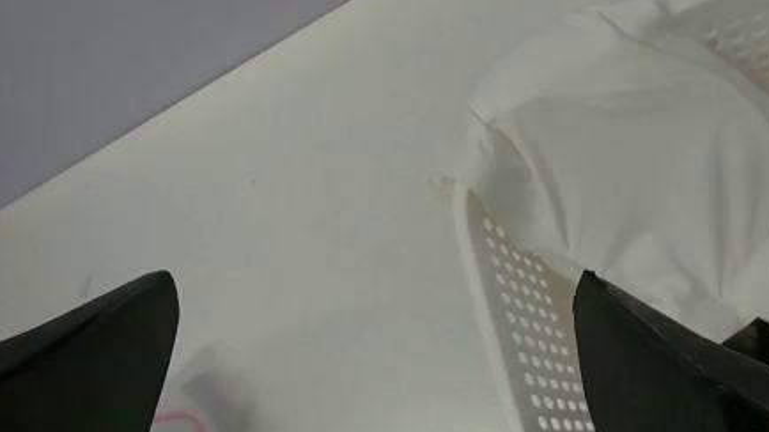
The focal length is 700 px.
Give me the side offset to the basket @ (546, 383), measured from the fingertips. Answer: 8.5 centimeters right to line up with the basket @ (546, 383).
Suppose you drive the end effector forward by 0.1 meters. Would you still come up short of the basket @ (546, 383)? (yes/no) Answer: No.
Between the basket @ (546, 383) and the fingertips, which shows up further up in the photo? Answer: In the photo, the fingertips appear further up.
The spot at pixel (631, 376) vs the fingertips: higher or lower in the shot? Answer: The spot at pixel (631, 376) is lower in the shot.
